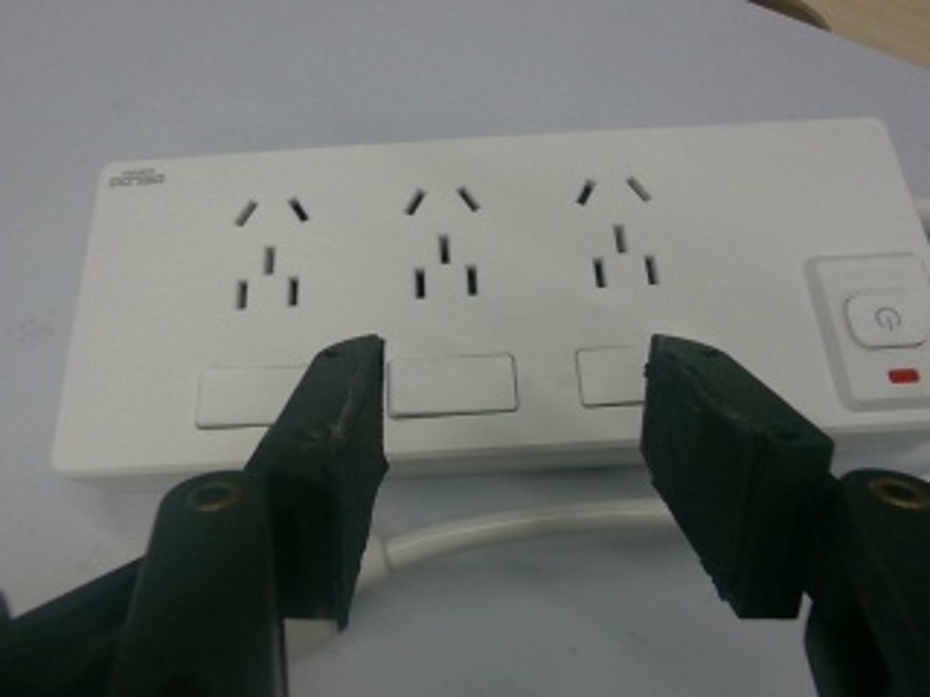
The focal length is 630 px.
depth of the power strip: 6.2 inches
true width of the power button located at <884, 312>: 0.7 inches
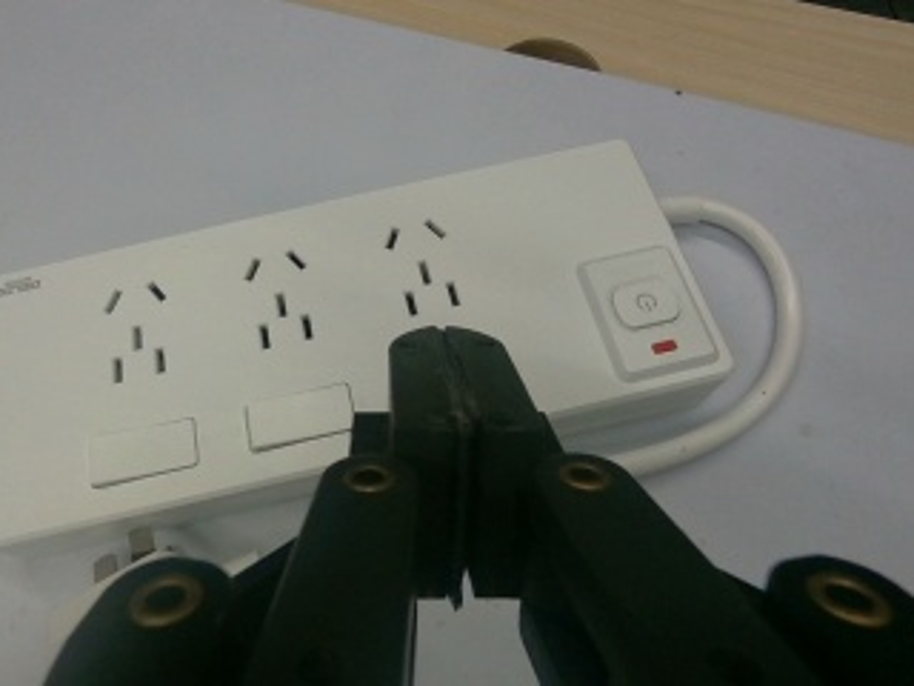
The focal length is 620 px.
depth of the power strip: 7.1 inches
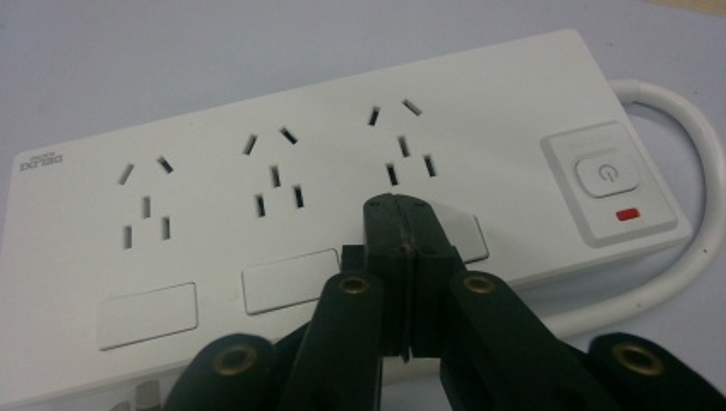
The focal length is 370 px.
depth of the power strip: 4.8 inches
